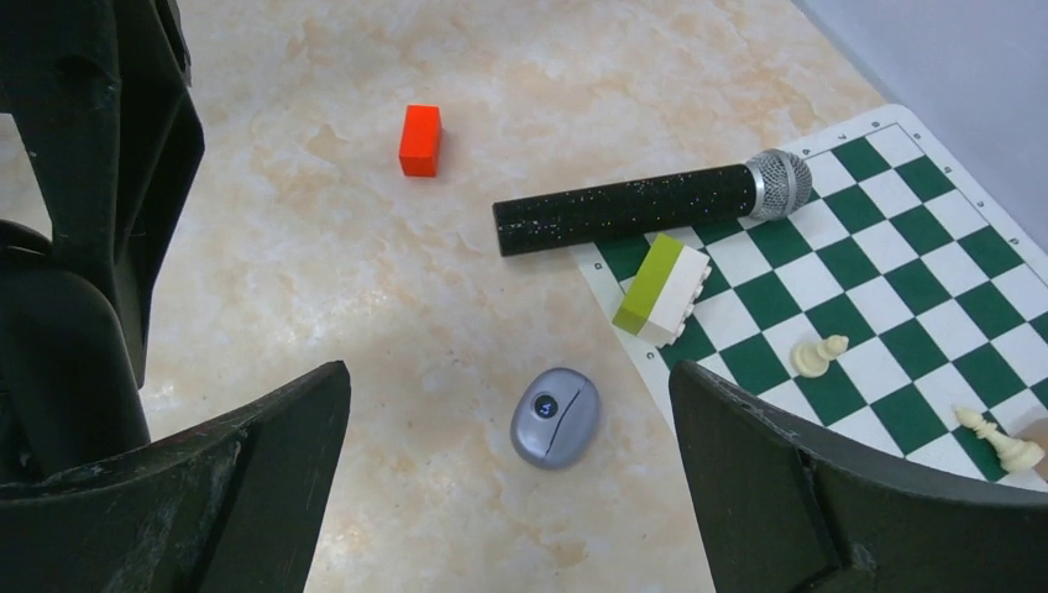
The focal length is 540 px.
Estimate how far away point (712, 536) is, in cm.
11.8
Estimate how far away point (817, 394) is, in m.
0.358
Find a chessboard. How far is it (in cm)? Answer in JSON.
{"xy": [890, 247], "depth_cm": 40.7}
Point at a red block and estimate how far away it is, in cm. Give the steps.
Pixel: (422, 138)
Opposite edges: (416, 177), (423, 105)
Apparent size = sqrt((423 - 416)**2 + (177 - 105)**2) = 72 px
Actual size ~ 5.6 cm
Depth = focal length * actual size / apparent size = 540 * 5.6 / 72 = 42.0 cm
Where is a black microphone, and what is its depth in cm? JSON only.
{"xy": [644, 204], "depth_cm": 37.2}
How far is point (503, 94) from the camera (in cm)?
45.4
